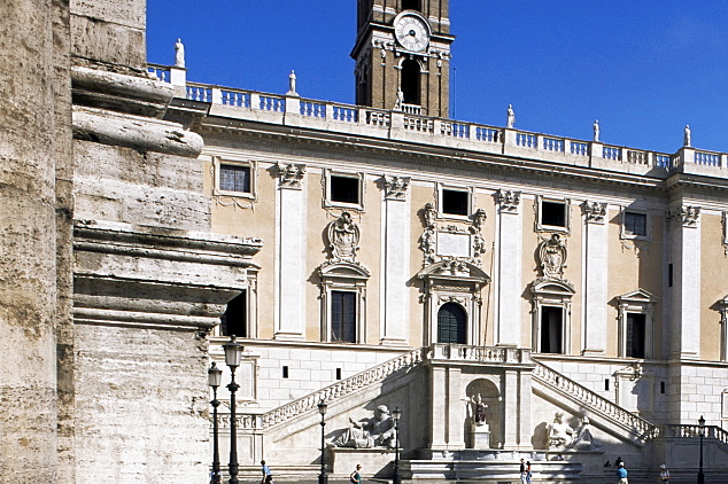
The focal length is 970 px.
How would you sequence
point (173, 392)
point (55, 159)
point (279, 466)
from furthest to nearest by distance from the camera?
point (279, 466), point (173, 392), point (55, 159)

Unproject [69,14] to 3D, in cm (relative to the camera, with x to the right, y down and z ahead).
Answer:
(-123, -96, 419)

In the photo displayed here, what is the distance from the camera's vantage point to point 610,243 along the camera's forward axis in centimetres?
4635

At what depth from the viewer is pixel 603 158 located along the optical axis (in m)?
46.7

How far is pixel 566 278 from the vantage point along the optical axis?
1784 inches

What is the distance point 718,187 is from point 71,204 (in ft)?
153

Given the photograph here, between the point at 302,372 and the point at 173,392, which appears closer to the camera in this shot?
the point at 173,392

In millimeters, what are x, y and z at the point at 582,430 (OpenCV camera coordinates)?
(9132, 7891, 40163)

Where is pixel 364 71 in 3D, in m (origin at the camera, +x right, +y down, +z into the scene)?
(0.05, -9.07, 51.89)

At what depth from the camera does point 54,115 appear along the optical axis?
3843mm

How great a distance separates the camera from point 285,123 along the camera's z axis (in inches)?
1627

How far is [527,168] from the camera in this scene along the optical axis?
4495cm

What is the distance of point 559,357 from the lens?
44.4 metres

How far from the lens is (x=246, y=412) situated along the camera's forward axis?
127 ft

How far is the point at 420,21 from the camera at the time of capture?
165 feet

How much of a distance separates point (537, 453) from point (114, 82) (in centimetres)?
3644

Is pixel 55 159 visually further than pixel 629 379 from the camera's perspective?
No

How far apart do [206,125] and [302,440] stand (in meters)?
13.0

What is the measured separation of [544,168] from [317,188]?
10.9 metres

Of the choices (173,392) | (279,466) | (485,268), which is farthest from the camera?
(485,268)

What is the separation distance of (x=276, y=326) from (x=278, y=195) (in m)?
5.49

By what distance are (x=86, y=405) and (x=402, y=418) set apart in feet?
116

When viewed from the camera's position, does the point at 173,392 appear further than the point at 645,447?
No
